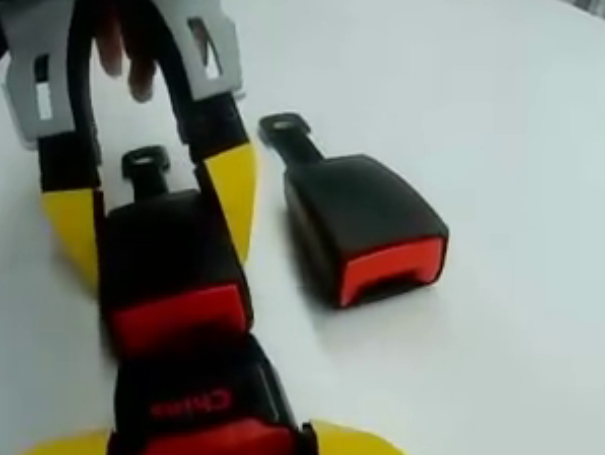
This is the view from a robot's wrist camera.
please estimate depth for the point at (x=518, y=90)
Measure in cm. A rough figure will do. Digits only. 34
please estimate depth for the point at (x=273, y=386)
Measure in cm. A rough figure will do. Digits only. 12
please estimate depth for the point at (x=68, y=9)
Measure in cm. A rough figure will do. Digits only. 14
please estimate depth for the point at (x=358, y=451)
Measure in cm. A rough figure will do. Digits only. 9
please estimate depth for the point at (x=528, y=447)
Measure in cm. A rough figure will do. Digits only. 12
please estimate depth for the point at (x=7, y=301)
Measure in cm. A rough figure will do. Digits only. 16
